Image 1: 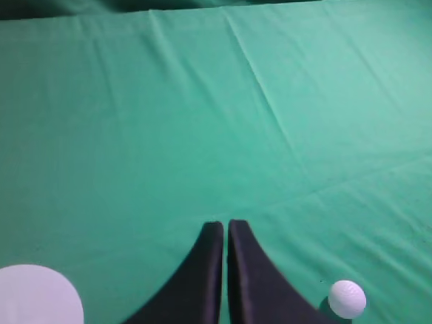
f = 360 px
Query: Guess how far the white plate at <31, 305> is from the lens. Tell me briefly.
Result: That's 0.358 m.
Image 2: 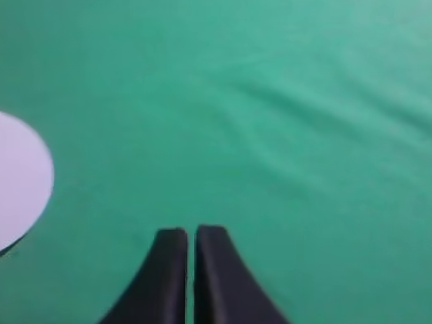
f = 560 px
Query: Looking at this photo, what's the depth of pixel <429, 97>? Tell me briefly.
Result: It's 0.433 m away.
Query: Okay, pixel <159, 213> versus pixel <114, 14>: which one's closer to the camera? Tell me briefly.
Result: Pixel <159, 213> is closer.
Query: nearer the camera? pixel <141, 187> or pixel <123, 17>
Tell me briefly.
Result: Pixel <141, 187> is closer.
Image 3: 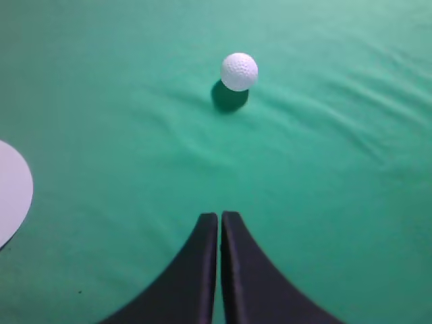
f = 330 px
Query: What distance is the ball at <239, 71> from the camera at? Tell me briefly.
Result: Approximately 0.333 m.
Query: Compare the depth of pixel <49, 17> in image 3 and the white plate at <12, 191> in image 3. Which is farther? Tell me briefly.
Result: The farther one is pixel <49, 17> in image 3.
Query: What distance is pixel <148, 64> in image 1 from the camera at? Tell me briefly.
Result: It's about 0.541 m away.
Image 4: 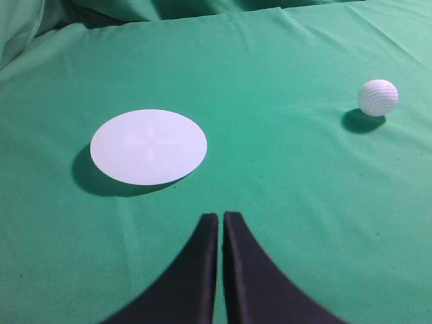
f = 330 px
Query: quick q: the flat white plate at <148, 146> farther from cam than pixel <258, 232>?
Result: yes
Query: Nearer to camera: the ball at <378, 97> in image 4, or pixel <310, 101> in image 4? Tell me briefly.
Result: That's the ball at <378, 97> in image 4.
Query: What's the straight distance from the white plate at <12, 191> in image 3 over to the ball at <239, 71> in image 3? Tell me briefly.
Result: Looks like 0.238 m.
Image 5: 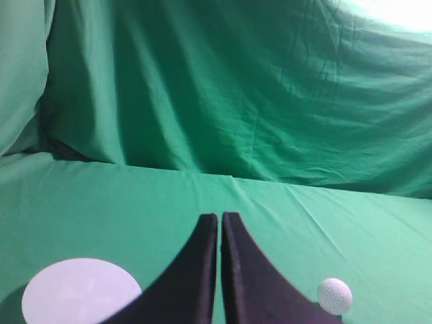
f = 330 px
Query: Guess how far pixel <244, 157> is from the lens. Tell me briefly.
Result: 0.786 m from the camera.
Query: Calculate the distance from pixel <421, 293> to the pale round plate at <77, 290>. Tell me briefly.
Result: Straight line: 0.461 m.
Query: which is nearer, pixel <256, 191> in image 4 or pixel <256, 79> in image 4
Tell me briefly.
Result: Should be pixel <256, 191> in image 4.
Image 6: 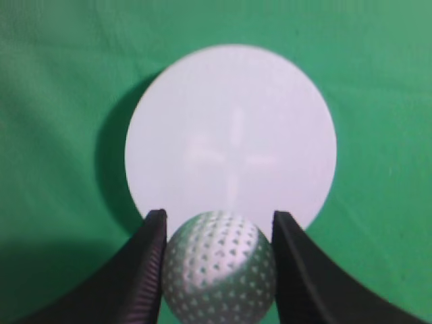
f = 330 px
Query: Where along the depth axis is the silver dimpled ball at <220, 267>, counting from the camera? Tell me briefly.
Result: Roughly 0.096 m from the viewpoint.
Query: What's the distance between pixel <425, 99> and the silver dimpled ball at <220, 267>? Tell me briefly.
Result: That's roughly 0.170 m.
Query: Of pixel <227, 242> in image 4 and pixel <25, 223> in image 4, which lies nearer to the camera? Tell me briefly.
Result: Pixel <227, 242> in image 4 is in front.
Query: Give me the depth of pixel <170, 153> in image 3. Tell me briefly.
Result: The camera is 0.333 m from pixel <170, 153> in image 3.
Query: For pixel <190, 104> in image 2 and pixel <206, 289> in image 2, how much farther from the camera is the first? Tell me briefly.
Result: About 0.328 m.
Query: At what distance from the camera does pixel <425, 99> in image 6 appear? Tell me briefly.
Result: 0.196 m from the camera.
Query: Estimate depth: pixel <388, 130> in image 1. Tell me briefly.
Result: 0.579 m.
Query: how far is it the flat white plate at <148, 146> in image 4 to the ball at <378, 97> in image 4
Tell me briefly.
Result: That's roughly 0.245 m.
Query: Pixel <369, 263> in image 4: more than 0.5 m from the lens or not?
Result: no
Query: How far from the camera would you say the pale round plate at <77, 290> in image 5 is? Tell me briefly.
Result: Depth: 0.353 m.
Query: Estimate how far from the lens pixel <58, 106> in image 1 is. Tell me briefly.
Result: Roughly 0.477 m from the viewpoint.
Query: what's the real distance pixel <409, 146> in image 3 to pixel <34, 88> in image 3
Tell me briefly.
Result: Around 0.403 m, point to point.
